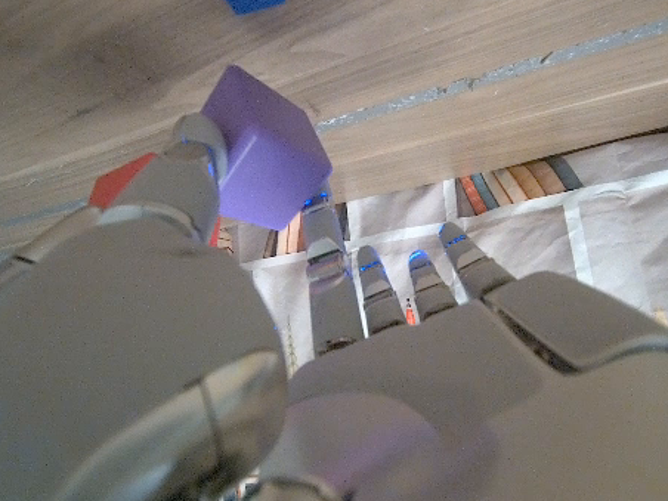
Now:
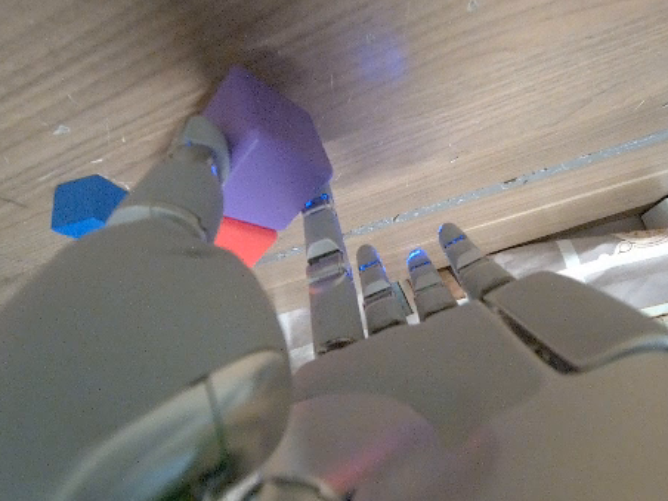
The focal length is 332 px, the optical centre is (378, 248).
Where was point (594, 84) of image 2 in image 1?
out of view
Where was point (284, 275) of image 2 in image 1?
[382, 140]
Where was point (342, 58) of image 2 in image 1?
out of view
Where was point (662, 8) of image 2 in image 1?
out of view
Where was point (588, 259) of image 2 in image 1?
out of view
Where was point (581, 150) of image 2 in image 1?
out of view
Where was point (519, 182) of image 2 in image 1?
out of view
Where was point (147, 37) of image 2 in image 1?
out of view
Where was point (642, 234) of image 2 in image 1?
out of view
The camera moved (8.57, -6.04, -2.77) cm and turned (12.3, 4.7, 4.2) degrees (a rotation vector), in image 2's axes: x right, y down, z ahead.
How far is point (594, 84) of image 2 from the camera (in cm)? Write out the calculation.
Same point in image 1: out of view, so can't triangulate
Depth by eye ≈ 20.5 cm
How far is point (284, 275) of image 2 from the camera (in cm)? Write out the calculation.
Same point in image 1: (382, 140)
Lens distortion: small, but non-square pixels can throw off triangulation
Depth by eye ≈ 41.5 cm
